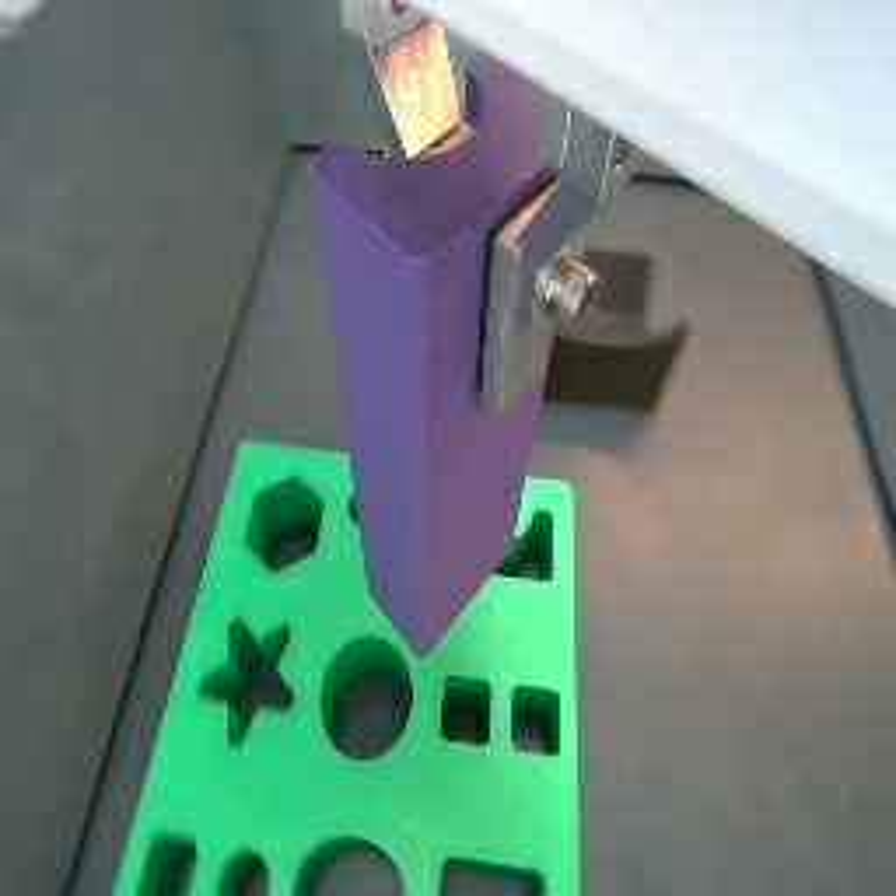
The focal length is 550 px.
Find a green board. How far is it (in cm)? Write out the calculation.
Position in the image: (302, 743)
Edges: (180, 670), (572, 670)
Apparent span = 572 - 180 = 392 px
Actual span ≈ 22.6 cm
Depth = focal length × actual span / apparent span = 550 × 22.6 / 392 = 31.7 cm
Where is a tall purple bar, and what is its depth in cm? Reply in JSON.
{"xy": [439, 474], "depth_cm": 16.3}
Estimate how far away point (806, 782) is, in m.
0.336
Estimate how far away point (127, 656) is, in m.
0.359
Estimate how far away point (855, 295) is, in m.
0.503
